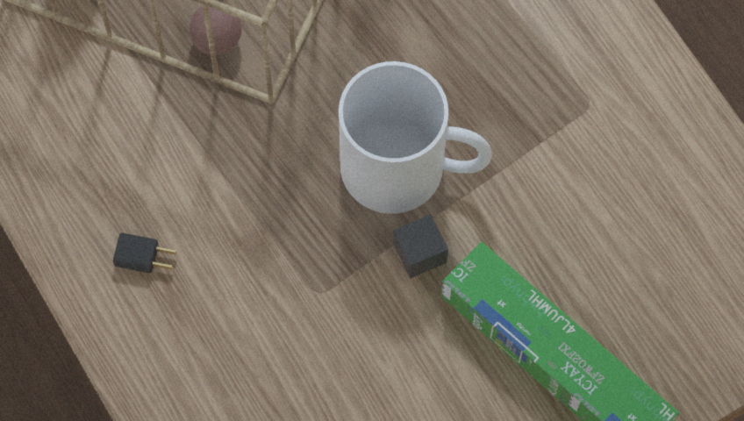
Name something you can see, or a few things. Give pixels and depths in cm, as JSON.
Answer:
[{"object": "cube", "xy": [420, 246], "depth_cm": 155.7}, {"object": "mug", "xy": [398, 128], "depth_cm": 162.3}]

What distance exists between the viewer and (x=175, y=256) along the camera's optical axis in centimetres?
158.8

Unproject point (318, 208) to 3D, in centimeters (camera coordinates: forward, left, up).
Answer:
(160.2, 4.3, 0.2)

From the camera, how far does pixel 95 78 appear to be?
1.642 meters

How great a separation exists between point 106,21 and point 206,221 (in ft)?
0.594

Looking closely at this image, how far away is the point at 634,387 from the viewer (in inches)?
59.55

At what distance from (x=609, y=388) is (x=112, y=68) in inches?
18.94

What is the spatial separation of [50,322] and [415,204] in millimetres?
991

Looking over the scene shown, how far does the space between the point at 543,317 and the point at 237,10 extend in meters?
0.327

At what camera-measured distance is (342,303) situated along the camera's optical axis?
157.5 cm

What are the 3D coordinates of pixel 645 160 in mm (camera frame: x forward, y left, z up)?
(1618, -219, 40)

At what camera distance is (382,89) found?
5.139 ft

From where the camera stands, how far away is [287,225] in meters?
1.597

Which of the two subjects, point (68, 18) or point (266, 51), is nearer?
point (266, 51)

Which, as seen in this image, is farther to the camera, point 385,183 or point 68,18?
point 68,18

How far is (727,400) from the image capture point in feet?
5.080

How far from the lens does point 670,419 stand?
1.504 m
